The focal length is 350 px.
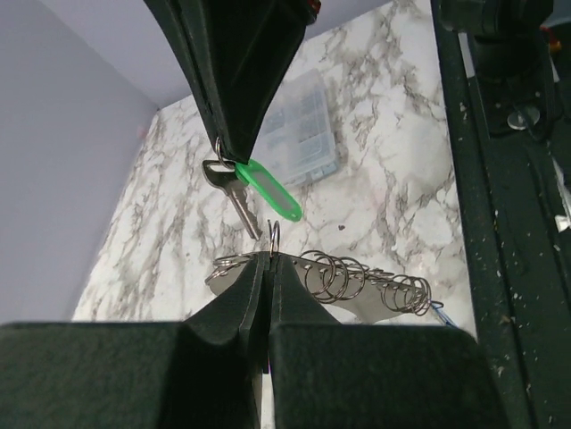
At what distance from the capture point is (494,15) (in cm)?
33.0

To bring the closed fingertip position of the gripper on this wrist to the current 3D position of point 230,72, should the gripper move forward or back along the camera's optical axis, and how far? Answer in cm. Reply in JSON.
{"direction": "forward", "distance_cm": 2.3}

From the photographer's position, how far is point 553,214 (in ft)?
1.088

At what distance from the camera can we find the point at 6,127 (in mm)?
647

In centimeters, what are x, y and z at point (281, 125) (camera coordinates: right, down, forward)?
(-1.1, -15.0, 56.5)

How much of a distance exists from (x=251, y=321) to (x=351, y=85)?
22.10 inches

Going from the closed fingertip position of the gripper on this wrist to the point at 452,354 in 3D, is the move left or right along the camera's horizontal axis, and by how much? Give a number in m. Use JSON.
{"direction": "right", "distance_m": 0.022}

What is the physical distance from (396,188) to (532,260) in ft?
0.543

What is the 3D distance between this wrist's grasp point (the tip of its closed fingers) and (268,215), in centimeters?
38.2

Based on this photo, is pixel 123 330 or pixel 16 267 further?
pixel 16 267

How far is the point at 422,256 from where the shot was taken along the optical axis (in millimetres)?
378

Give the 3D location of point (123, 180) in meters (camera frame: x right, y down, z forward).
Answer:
(-0.401, -0.092, 0.845)

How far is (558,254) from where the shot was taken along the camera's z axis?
1.033ft

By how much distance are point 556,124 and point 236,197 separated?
0.369 meters

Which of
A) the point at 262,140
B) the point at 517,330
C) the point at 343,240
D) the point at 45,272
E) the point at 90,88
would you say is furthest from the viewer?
the point at 90,88

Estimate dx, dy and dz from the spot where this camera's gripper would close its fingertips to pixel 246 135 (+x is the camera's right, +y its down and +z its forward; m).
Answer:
(-0.015, -0.063, 0.036)

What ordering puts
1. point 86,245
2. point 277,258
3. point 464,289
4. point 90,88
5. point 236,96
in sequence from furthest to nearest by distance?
1. point 90,88
2. point 86,245
3. point 464,289
4. point 236,96
5. point 277,258

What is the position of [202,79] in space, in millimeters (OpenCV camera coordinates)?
(-43, -69, 174)

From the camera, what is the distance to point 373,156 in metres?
0.479

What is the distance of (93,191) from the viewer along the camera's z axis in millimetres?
776

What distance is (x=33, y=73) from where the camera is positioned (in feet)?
2.302

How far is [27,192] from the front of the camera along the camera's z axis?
66.1 centimetres

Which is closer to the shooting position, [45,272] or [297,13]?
[297,13]

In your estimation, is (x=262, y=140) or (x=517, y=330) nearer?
(x=517, y=330)

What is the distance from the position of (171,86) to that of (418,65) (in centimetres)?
64.4

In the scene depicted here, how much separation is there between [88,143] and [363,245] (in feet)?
2.235

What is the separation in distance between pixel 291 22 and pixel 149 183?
66.5 centimetres
